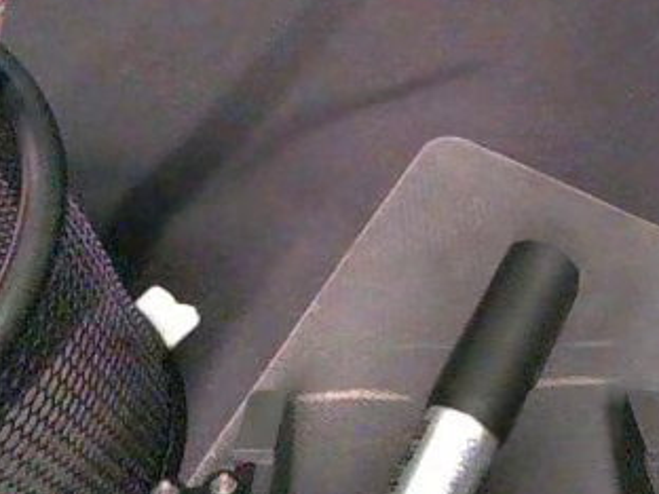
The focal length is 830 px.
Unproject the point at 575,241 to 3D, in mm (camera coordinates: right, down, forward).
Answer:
(65, -1, 215)

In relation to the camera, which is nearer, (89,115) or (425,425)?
(425,425)

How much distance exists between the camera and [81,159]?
0.787 ft

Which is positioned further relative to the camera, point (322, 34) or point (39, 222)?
point (322, 34)

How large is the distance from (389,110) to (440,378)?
0.089 meters

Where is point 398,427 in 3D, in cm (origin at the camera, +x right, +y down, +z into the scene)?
(1.6, 4.1, 19.5)

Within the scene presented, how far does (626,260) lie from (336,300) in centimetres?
7.5

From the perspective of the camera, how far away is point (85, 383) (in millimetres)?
141

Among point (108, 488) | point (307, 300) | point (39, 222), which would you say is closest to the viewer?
point (39, 222)

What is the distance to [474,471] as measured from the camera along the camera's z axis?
17.6 cm

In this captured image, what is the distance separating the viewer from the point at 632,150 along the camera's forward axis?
229mm

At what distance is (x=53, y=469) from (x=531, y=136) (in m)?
0.152

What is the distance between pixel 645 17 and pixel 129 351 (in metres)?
0.190

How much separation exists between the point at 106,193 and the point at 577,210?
0.420 ft

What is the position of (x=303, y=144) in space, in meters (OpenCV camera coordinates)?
(-0.007, -0.029, 0.238)

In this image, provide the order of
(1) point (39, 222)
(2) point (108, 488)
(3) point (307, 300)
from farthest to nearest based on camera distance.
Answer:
(3) point (307, 300) → (2) point (108, 488) → (1) point (39, 222)

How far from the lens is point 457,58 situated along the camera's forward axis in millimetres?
251

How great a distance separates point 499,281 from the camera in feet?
0.634

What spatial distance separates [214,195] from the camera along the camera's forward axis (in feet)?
0.757

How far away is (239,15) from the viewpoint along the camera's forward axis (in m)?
0.265

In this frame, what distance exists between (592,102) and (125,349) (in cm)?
15.2

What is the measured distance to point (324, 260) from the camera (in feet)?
0.715

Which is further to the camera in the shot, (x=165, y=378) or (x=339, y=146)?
(x=339, y=146)
